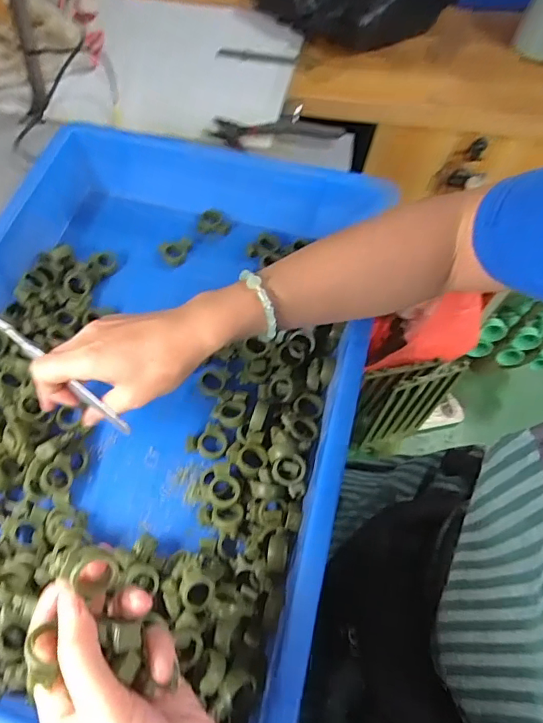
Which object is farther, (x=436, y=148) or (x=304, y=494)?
(x=436, y=148)

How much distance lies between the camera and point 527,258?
33.6 cm

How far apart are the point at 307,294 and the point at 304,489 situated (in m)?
0.152

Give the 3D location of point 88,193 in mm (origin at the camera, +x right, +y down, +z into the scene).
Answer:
(-228, -198, 574)

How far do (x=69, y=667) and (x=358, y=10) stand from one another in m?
0.958

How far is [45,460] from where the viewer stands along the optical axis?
1.199 ft

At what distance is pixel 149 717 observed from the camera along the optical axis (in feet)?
0.633

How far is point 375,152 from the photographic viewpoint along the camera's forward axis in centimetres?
81.3

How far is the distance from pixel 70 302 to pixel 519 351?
1.162 m

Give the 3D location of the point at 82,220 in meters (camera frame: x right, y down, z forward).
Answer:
(-0.230, -0.163, 0.557)

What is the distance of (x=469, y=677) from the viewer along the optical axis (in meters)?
0.329

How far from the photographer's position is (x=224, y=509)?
380 millimetres

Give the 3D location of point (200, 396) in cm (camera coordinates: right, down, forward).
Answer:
(-7.2, 3.7, 44.6)

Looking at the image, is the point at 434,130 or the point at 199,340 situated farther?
the point at 434,130

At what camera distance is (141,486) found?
0.396 m

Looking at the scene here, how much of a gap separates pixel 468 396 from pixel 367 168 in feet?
2.881

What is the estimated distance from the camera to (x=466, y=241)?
380 mm

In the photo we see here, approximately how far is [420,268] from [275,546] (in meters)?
0.234

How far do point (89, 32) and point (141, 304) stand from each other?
21.28 inches

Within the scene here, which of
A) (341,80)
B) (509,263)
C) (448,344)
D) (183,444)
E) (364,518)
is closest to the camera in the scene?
(509,263)

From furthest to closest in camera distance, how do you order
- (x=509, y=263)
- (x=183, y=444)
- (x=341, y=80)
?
(x=341, y=80) > (x=183, y=444) > (x=509, y=263)

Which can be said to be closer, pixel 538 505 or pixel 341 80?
pixel 538 505

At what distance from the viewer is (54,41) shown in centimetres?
74.4
